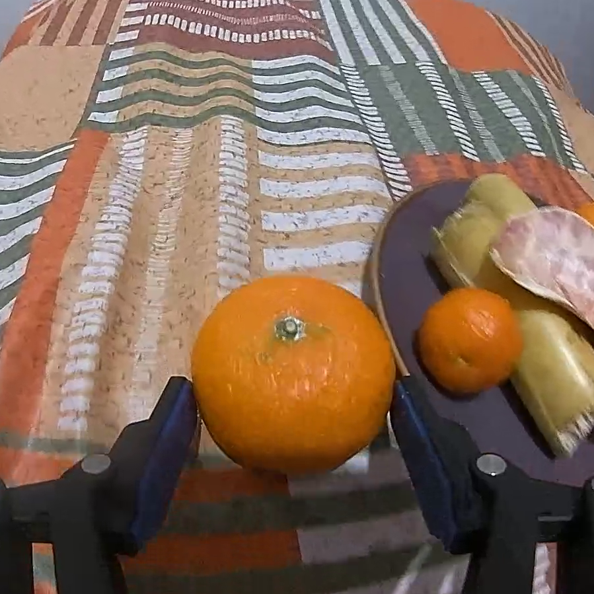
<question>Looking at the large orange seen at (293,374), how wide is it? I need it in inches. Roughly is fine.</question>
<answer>About 2 in.</answer>
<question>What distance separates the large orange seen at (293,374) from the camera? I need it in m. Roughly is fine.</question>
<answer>About 0.10 m.</answer>
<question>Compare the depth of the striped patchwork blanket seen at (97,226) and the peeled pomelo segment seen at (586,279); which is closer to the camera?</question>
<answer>The peeled pomelo segment.</answer>
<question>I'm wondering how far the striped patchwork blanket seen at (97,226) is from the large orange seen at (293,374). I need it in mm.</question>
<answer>About 120 mm.</answer>
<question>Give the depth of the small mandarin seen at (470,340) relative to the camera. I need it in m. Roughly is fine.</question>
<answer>About 0.12 m.</answer>
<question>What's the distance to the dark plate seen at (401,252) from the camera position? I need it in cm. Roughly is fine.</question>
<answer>About 17 cm.</answer>
